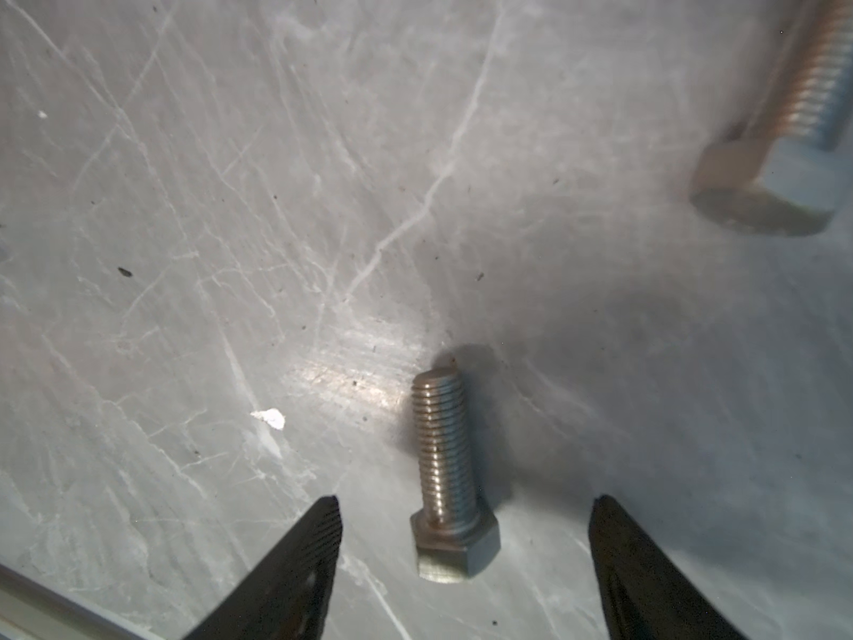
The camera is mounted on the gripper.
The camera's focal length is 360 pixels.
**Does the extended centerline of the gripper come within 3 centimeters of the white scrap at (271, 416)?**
no

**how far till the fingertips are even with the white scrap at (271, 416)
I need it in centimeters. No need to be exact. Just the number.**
4

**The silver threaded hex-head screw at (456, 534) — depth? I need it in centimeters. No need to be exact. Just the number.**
10

